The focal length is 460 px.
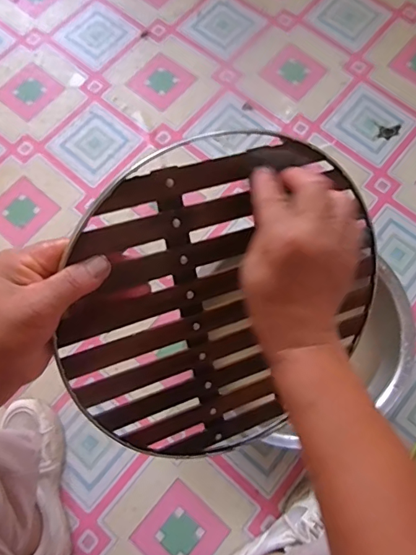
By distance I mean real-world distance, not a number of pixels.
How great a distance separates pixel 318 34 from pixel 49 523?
106.1cm

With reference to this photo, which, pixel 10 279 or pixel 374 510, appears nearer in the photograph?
pixel 374 510

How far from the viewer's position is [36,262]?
0.327 m

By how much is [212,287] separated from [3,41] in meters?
0.989

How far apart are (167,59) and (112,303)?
0.834 m

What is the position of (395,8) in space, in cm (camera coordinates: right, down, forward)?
(42.4, -60.5, 104.1)

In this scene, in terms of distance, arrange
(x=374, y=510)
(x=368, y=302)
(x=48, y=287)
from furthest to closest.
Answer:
(x=368, y=302)
(x=48, y=287)
(x=374, y=510)

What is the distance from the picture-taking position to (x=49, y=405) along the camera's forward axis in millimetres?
774

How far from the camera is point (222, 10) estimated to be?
3.490 ft

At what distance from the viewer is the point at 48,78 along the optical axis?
1.029m

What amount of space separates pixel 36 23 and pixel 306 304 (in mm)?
1092

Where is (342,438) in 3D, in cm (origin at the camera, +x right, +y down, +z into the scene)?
(8.2, 9.8, 27.3)

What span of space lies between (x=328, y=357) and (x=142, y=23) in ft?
3.323

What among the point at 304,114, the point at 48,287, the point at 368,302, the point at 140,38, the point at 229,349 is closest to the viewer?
the point at 48,287

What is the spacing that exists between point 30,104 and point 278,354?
0.917 metres

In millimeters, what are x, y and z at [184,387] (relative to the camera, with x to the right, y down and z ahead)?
(-20, 97, 403)

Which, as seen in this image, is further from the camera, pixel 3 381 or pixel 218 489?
pixel 218 489

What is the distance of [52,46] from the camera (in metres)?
1.064

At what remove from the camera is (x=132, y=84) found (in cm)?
99.4

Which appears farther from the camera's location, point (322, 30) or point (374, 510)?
point (322, 30)

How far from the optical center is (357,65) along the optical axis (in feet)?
3.249

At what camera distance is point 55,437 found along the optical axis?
729 mm

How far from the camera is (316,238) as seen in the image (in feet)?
1.002
